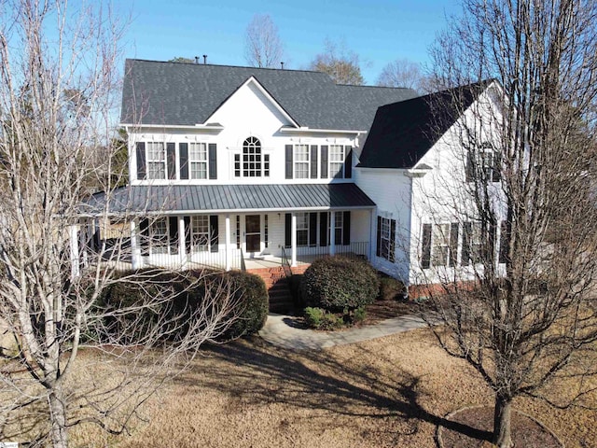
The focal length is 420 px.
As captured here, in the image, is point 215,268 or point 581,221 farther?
point 215,268

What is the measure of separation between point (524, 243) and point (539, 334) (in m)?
1.89

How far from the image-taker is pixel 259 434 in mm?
8375

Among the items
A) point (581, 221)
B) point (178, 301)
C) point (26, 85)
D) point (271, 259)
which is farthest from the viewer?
point (271, 259)

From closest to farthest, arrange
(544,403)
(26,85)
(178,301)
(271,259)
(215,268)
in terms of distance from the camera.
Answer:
(26,85), (544,403), (178,301), (215,268), (271,259)

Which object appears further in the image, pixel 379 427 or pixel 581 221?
pixel 379 427

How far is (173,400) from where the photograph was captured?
9570 millimetres

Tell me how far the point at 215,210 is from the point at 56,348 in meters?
12.2

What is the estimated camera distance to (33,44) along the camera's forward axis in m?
4.98

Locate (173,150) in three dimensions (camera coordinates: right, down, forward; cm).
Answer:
(-555, -326, 1864)

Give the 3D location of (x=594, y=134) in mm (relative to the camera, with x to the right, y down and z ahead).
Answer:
(4755, -1430, 6715)

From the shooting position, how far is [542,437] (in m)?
8.23

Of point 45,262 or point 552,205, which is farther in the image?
point 552,205

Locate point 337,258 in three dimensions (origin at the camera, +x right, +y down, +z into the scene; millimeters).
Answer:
(1462, 1286, 15797)

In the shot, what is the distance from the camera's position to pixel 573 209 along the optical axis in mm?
6602

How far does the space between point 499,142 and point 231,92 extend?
1558 cm

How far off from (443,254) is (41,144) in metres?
7.83

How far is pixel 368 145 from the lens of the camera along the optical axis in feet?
69.2

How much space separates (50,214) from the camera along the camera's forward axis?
17.3 ft

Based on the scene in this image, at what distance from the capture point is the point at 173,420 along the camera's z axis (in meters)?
8.84

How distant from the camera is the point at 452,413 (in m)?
9.13

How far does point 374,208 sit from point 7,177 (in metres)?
15.9

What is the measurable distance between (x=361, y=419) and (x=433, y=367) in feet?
11.0
